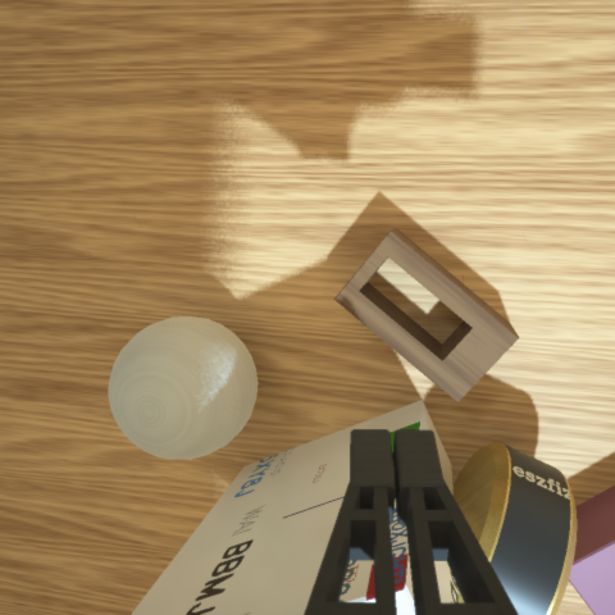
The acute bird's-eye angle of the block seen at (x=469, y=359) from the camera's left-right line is 38 degrees.
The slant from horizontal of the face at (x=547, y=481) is 79 degrees.
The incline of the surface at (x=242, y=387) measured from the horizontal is 75 degrees.
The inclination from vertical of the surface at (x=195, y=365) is 42 degrees.
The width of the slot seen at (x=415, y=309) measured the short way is 2.0 cm.
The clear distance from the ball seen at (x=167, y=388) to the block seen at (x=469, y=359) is 5.0 cm.
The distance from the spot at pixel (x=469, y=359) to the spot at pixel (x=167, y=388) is 12.8 cm.
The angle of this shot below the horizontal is 73 degrees.
